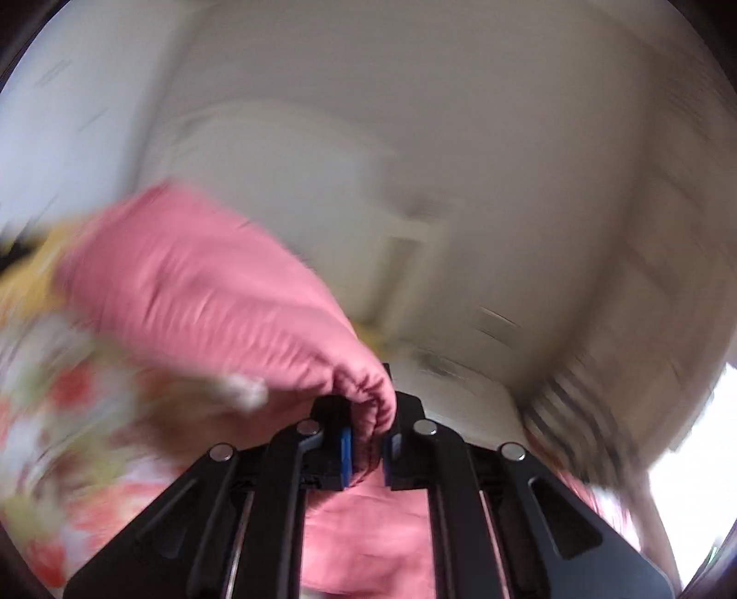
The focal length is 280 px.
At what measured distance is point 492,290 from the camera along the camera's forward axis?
0.967 m

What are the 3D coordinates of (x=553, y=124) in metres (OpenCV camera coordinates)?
(0.716, -0.689, 0.754)

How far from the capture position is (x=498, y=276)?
95.0cm

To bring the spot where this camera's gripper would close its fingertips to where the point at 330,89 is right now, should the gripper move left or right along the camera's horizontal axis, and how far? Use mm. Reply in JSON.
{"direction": "left", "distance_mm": 143}

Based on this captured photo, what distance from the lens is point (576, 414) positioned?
67.9 cm

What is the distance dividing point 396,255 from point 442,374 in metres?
0.443

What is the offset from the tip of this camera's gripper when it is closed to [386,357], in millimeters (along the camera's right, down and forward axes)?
(62, 142, 785)

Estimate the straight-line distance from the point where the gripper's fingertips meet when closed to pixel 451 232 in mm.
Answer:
911

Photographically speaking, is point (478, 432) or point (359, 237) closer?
point (478, 432)

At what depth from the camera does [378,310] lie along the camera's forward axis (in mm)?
1043

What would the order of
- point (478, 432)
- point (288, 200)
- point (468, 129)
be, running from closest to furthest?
1. point (478, 432)
2. point (468, 129)
3. point (288, 200)

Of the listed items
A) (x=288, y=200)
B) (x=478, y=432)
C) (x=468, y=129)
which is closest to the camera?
(x=478, y=432)

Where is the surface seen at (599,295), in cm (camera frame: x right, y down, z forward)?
(93.9, -3.4, 86.7)

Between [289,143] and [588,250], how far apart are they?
123.5 cm

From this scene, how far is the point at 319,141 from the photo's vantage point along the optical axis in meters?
0.927

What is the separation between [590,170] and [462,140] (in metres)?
0.544

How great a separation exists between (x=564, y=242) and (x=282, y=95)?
1.274 meters

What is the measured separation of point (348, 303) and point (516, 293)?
2.070 ft

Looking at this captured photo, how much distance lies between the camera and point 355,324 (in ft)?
3.399

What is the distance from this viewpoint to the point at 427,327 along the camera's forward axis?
1.043 m

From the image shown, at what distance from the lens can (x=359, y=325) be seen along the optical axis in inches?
41.16

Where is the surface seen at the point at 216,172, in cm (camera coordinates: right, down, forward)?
(-65.9, -57.5, 102.5)

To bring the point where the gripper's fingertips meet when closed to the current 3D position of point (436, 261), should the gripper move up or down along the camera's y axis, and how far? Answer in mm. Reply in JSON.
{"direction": "up", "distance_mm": 184}

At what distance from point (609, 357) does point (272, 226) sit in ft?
4.227

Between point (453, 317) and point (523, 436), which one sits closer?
point (523, 436)

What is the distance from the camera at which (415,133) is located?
88.1cm

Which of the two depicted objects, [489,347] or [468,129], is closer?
[468,129]
